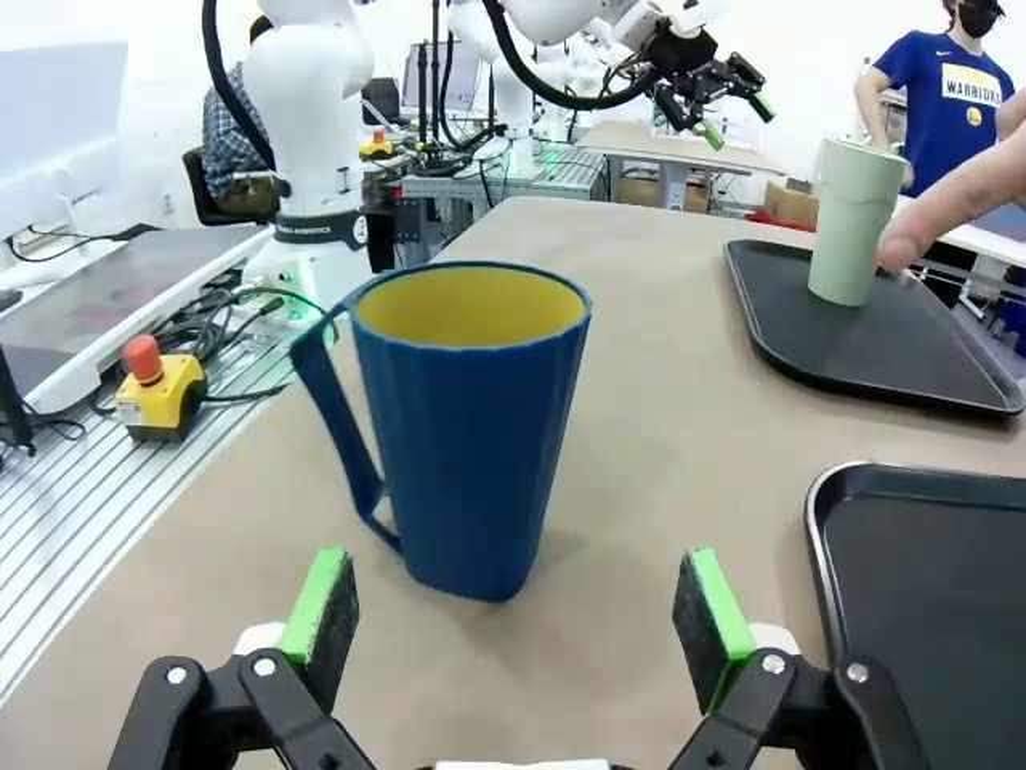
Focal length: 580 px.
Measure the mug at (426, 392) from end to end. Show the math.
True size ≈ 12.3 cm
Opposite edges: (391, 548), (457, 262)
Apparent size = √((457 - 391)² + (548 - 262)²) = 294 px
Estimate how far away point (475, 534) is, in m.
0.199
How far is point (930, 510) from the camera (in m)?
0.262
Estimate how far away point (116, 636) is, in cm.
19.0
